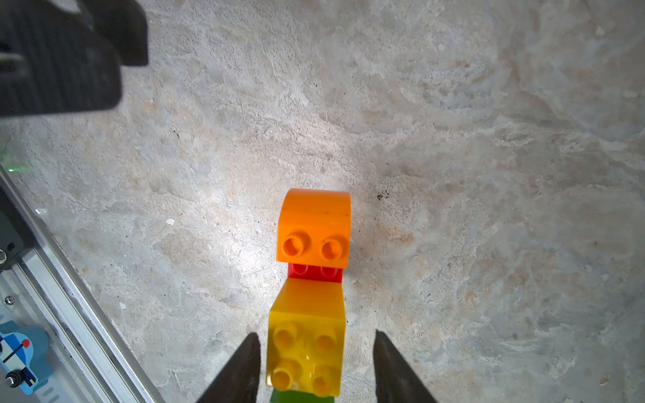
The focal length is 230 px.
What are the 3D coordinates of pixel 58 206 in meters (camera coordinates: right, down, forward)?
(-0.288, -0.009, 0.256)

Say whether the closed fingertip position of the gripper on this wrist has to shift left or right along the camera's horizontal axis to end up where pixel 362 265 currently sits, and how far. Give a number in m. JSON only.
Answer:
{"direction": "right", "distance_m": 0.049}

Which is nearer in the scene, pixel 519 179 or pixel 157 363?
pixel 519 179

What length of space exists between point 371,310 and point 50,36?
0.25m

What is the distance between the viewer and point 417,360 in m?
0.23

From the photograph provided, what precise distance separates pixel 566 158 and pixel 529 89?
0.07 m

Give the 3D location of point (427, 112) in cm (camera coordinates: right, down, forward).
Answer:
(10.7, -8.8, 21.0)

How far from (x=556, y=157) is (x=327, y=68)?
0.727 feet

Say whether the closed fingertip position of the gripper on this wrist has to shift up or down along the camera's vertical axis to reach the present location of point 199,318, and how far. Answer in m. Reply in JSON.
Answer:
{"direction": "down", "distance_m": 0.057}

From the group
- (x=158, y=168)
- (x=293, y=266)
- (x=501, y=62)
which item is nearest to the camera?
(x=293, y=266)

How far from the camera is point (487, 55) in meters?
0.20

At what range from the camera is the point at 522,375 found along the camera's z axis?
22.1 cm

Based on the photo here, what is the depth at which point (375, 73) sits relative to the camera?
0.695 feet

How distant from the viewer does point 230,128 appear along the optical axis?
0.23 m

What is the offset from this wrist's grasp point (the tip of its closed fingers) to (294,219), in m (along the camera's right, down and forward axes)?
(-0.009, -0.048, 0.013)

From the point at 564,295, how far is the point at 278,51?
347 mm

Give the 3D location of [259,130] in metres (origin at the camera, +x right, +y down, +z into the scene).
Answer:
(-0.053, -0.078, 0.227)

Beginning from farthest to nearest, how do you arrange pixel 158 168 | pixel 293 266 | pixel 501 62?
1. pixel 158 168
2. pixel 501 62
3. pixel 293 266

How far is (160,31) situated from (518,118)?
35.3 cm

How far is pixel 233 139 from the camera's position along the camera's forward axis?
230mm

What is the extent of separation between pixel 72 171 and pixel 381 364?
1.147 ft

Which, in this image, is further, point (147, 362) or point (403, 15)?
point (147, 362)

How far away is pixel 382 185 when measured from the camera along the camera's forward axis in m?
0.22

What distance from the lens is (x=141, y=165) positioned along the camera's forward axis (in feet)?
0.80

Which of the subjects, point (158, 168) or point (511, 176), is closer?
point (511, 176)

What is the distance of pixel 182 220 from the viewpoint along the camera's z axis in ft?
0.80

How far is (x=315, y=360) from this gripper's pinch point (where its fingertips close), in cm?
0.6
